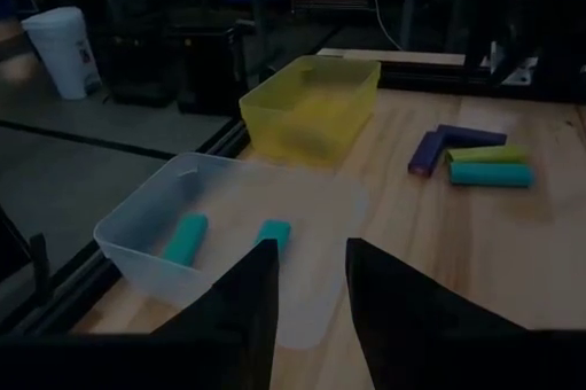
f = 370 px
Q: If you cut the photo in half but wanted to keep the lime green block at (x=500, y=153), which half would you keep, left or right?
A: Right.
Q: Which side should I shove the lime green block at (x=500, y=153) from, left or right, so it slides out of the frame across the closer side edge?
A: Left.
